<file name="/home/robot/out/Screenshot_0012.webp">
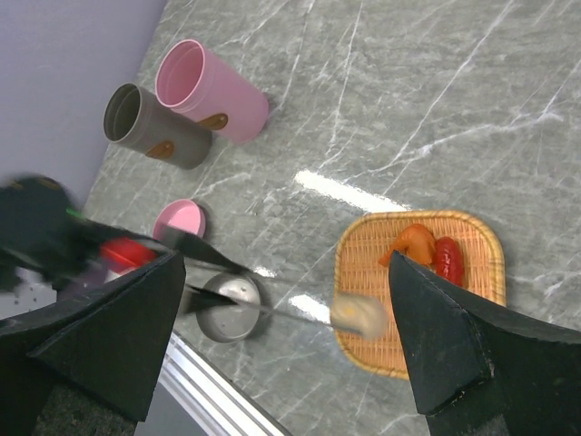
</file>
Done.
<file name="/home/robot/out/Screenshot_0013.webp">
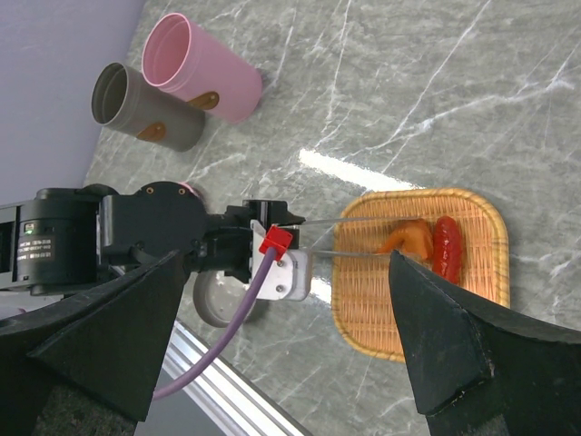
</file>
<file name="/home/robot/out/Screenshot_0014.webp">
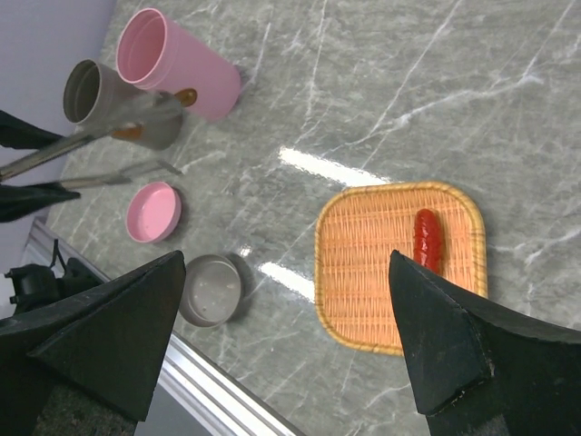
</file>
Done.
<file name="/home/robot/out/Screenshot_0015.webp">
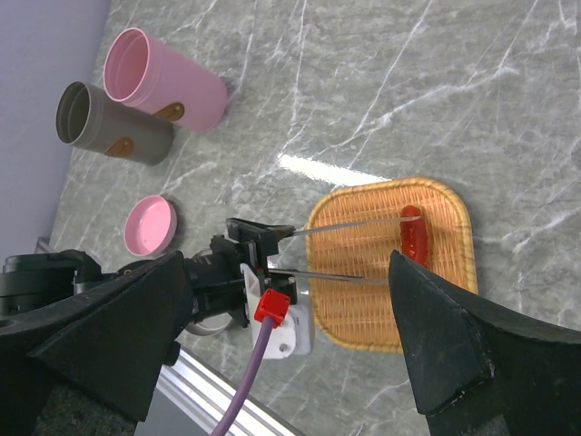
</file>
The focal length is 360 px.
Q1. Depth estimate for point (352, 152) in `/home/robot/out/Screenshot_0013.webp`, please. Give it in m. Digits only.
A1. 0.50

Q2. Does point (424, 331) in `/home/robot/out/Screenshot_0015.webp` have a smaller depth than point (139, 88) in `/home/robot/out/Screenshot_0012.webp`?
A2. Yes.

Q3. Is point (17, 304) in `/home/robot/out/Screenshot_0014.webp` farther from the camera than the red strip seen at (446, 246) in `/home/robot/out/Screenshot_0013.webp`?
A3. Yes.

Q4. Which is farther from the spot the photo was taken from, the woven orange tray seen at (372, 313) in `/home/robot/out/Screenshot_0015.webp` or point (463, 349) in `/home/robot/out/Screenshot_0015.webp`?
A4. woven orange tray seen at (372, 313) in `/home/robot/out/Screenshot_0015.webp`

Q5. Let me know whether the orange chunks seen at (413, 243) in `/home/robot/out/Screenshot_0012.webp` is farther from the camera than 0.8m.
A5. No.

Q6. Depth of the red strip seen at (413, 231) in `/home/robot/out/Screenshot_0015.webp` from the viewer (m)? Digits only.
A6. 0.40

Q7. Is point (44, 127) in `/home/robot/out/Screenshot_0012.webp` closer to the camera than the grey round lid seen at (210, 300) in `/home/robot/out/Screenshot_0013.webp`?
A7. No.

